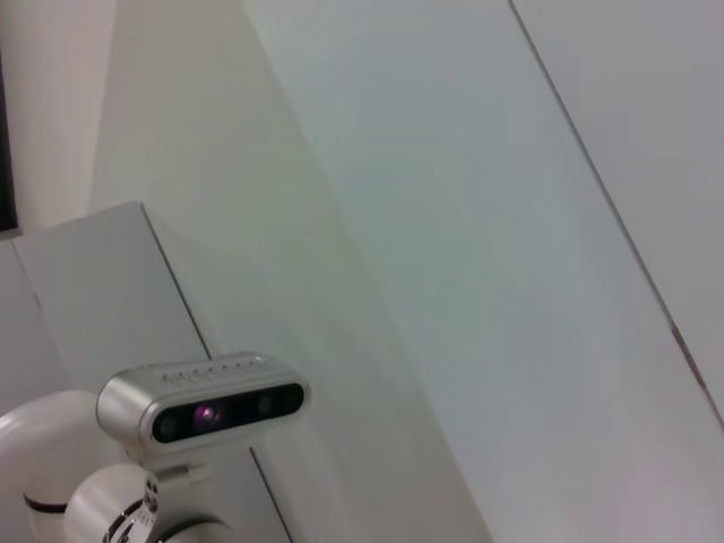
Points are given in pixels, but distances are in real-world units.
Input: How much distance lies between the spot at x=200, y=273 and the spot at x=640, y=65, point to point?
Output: The spot at x=640, y=65 lies at a distance from the spot at x=200, y=273 of about 112 centimetres.
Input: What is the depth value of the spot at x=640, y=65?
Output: The camera's distance to the spot at x=640, y=65 comes out to 50 centimetres.
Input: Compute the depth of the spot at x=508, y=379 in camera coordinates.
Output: Relative to the camera, the spot at x=508, y=379 sits at a depth of 72 centimetres.
